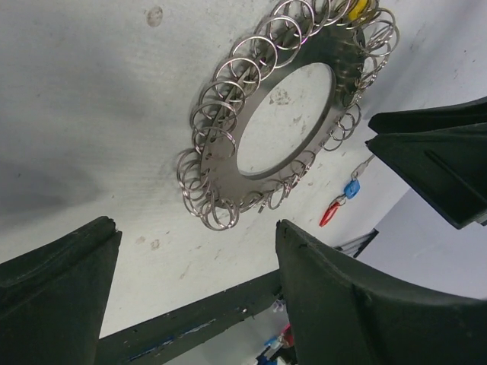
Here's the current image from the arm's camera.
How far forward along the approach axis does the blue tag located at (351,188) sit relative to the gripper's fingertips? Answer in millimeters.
approximately 178 mm

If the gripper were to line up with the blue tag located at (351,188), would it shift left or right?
right

